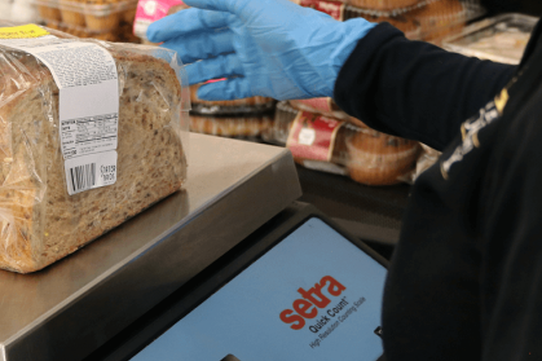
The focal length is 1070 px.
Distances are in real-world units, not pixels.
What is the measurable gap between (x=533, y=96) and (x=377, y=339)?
1.99 ft

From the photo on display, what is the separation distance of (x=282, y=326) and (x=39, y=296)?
24 cm

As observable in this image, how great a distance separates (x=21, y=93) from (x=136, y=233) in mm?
197

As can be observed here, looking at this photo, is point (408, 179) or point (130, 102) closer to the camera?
point (130, 102)

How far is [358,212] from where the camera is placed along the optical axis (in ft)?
6.48

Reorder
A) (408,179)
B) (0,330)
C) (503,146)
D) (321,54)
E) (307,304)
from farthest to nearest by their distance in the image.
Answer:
1. (408,179)
2. (321,54)
3. (307,304)
4. (0,330)
5. (503,146)

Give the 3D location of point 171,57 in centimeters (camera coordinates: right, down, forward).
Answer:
(-10, -13, 111)

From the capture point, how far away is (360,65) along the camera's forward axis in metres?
1.18

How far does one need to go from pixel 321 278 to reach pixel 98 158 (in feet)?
0.90

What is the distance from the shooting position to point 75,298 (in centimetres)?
94

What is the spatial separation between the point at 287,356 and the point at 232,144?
12.9 inches

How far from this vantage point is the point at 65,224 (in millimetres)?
1008

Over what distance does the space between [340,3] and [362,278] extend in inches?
38.6

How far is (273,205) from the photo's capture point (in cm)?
118

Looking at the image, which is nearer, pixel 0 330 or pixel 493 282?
pixel 493 282

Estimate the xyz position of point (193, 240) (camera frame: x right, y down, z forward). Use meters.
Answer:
(-0.08, 0.06, 1.06)

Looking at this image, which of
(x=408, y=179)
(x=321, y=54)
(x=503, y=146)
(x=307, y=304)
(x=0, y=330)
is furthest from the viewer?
(x=408, y=179)

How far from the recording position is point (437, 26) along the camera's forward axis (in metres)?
2.05

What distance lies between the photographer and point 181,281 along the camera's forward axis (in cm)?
104

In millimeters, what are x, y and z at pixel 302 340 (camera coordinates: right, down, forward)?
(30, 155, 1042)

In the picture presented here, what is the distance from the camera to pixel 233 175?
45.6 inches

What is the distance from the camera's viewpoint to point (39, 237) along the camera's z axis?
3.21 ft

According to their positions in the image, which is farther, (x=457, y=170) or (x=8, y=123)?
(x=8, y=123)
